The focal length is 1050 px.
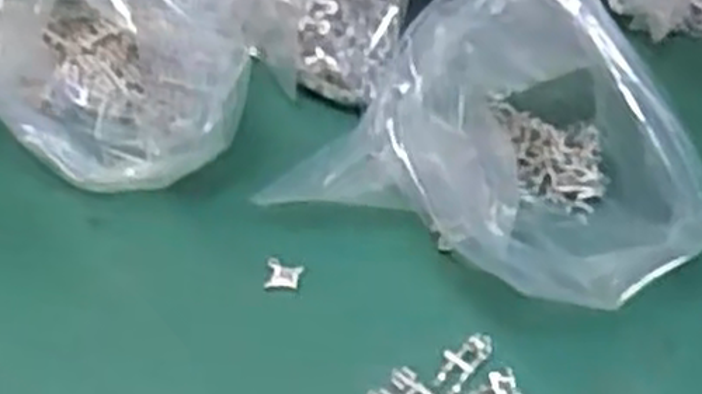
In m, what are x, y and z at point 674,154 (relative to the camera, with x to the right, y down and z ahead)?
(0.146, -0.019, 0.469)

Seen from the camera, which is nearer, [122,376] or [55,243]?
[122,376]

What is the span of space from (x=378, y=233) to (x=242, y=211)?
0.07 metres

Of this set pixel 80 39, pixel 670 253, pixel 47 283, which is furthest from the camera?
pixel 80 39

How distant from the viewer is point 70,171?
0.55 metres

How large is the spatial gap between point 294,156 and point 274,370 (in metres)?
0.12

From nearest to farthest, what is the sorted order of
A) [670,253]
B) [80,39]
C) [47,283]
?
[670,253] < [47,283] < [80,39]

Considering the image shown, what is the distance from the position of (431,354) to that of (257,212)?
120mm

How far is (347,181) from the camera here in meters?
0.54

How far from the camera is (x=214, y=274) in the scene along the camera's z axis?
0.52 metres

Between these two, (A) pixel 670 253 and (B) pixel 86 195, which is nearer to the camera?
(A) pixel 670 253

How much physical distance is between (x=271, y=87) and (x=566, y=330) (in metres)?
0.23

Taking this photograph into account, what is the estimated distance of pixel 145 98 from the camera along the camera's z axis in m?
0.58

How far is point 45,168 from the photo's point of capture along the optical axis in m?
0.56

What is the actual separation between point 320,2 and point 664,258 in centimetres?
26.4

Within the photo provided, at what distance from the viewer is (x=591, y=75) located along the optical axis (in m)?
0.55

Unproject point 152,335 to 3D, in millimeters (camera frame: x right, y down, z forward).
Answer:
(-93, 66, 503)

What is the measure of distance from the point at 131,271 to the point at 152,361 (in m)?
0.06

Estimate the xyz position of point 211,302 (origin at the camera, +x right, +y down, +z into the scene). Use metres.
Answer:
(-0.067, 0.051, 0.512)

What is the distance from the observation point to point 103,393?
0.48 meters

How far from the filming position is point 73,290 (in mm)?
527

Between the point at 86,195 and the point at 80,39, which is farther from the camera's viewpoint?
the point at 80,39

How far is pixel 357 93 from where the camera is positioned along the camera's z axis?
1.912ft
